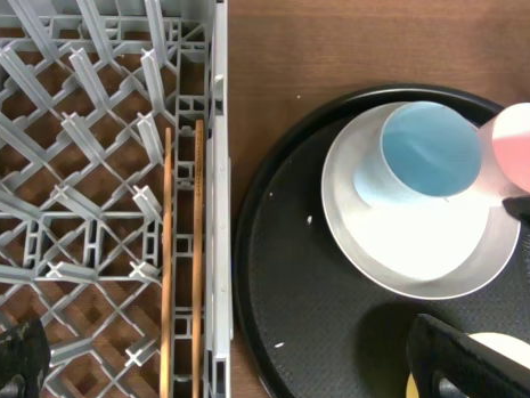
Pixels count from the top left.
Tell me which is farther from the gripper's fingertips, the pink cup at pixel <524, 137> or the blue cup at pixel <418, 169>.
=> the pink cup
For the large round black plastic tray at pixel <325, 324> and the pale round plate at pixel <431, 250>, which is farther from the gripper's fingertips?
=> the pale round plate
